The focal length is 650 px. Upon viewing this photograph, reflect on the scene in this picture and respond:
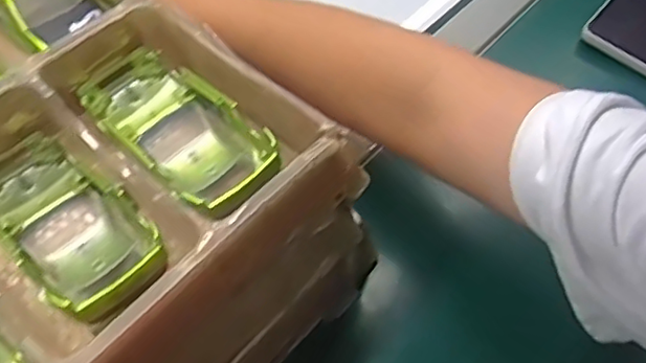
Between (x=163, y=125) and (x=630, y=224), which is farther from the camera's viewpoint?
(x=163, y=125)

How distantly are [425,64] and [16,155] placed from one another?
231 mm

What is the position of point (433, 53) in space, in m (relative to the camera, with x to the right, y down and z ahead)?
(0.064, -0.074, 0.370)

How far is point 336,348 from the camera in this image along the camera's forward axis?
50.6 cm

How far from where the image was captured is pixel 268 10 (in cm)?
45.1

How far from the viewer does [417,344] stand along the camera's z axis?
19.49 inches

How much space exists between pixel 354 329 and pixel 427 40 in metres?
0.241

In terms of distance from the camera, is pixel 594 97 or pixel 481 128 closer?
pixel 594 97

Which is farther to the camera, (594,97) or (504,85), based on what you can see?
(504,85)

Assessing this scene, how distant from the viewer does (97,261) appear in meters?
0.325

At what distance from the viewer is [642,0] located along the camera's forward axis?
0.565m

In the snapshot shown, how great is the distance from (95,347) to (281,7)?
26.6 centimetres

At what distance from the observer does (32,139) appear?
365mm

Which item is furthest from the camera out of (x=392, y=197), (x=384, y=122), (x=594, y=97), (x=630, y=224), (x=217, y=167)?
(x=392, y=197)

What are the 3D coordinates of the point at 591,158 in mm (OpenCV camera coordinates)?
(126, -11, 295)

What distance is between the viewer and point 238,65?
346 mm

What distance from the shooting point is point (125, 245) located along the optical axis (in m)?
0.329

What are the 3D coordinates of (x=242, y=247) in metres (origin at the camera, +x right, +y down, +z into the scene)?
(-0.036, 0.030, 0.294)

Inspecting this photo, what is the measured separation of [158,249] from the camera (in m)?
0.285

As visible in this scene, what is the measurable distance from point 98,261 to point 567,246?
0.755 feet

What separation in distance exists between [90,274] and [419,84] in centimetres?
20.2

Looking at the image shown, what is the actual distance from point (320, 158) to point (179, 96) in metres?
0.107

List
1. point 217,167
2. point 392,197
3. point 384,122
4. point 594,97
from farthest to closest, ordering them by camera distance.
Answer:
point 392,197 → point 384,122 → point 217,167 → point 594,97
